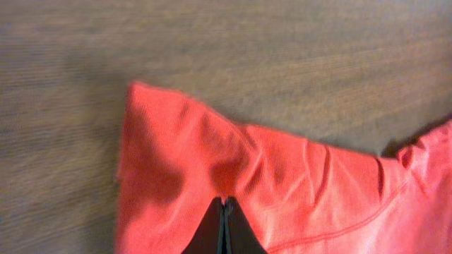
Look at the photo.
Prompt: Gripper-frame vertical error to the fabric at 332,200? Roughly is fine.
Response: 42 mm down.

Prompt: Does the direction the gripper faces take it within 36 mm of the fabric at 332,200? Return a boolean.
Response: False

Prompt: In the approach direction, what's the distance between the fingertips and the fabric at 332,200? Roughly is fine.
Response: 49 mm.

